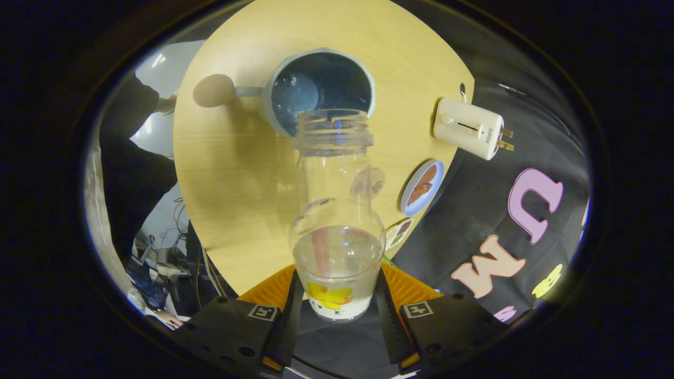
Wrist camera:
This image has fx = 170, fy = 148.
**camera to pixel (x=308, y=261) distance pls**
9.1 cm

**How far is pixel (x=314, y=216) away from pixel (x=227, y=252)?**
28.8 cm

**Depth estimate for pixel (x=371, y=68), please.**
19.4 cm

